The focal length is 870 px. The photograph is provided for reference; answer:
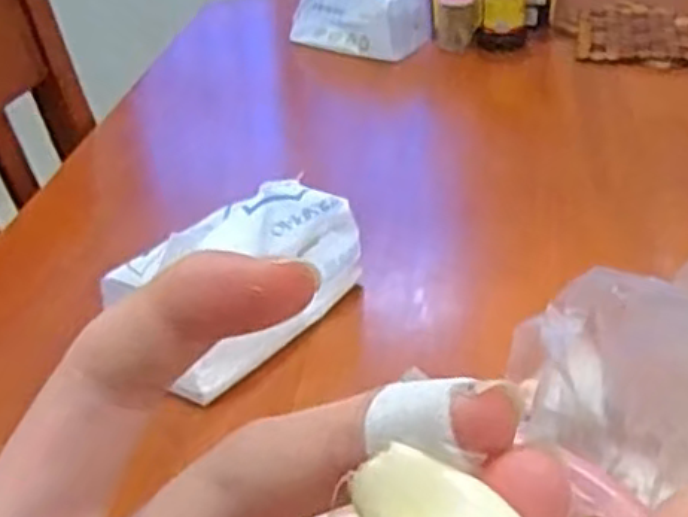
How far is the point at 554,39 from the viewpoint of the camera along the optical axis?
1.068 metres

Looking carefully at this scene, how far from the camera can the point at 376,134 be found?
2.911 ft

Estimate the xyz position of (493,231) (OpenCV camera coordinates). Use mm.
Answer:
(127, -23, 726)

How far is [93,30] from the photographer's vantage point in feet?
7.338

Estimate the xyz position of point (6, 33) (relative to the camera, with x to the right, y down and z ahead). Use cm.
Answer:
(-32.3, -22.1, 88.5)

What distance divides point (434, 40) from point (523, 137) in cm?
29.8

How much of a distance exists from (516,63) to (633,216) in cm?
38.4

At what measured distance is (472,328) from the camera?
63.7 centimetres

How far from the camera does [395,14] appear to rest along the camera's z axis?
102.0 centimetres

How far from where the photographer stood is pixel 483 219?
74.5 centimetres

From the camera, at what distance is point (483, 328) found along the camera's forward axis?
63.5 centimetres

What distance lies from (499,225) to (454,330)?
0.133 metres

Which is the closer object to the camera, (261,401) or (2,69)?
(261,401)

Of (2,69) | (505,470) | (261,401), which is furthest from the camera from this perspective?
(2,69)

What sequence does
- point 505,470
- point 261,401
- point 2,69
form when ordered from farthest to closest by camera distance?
1. point 2,69
2. point 261,401
3. point 505,470

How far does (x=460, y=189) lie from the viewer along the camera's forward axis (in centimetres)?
78.6

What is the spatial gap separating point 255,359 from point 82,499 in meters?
0.463

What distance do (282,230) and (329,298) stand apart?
0.068 m

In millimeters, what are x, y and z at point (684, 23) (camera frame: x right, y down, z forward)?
(449, -309, 1073)

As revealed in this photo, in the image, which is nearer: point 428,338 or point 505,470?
point 505,470

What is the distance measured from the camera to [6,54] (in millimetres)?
884

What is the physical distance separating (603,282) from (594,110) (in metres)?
0.547
